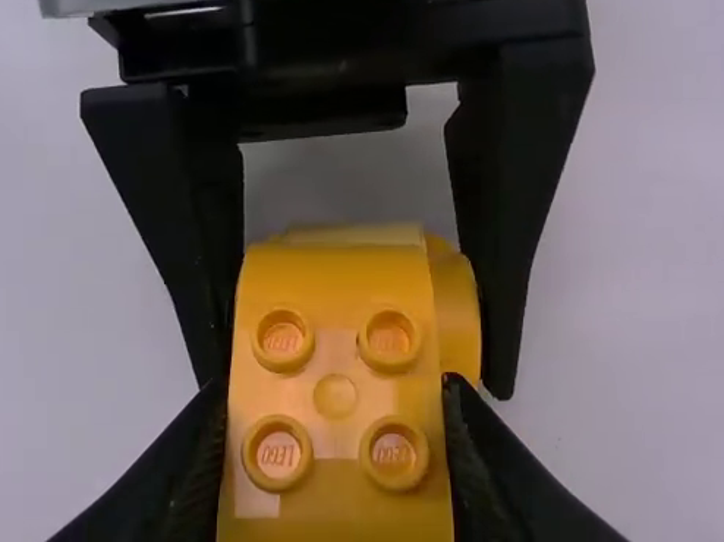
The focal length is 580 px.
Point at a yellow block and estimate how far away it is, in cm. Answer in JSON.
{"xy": [352, 318], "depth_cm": 8.9}
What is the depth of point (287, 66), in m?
0.107
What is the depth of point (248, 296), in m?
0.093
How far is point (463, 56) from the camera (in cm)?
10.9
